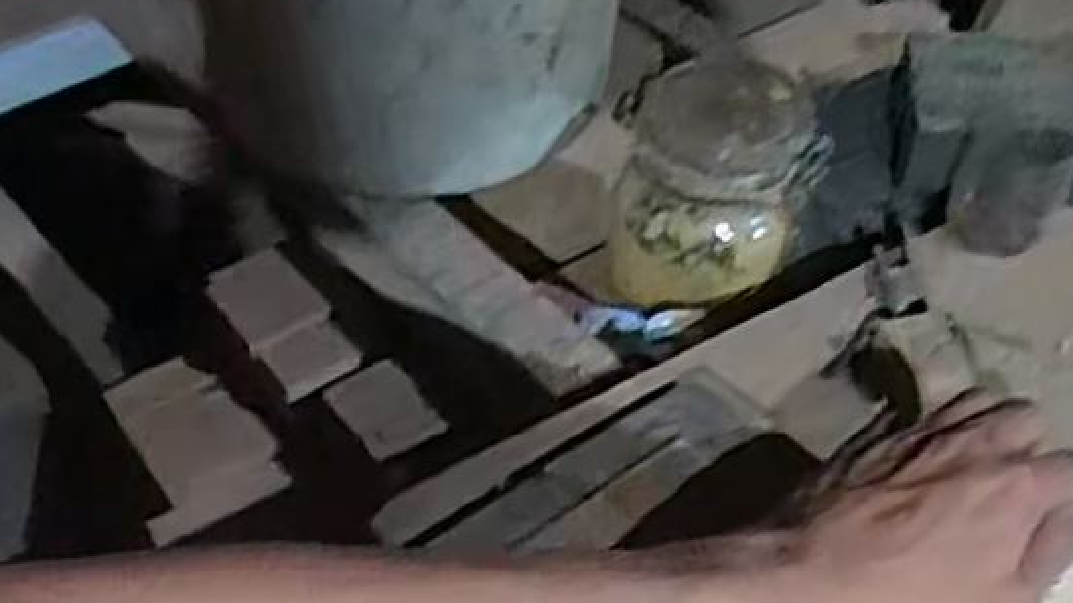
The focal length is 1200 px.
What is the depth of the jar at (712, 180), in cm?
69.6
